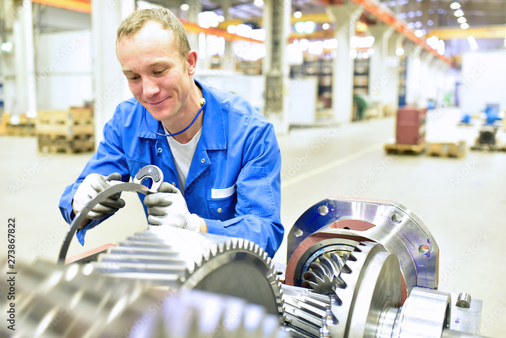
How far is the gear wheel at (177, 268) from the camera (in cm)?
78.7
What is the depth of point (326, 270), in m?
1.178
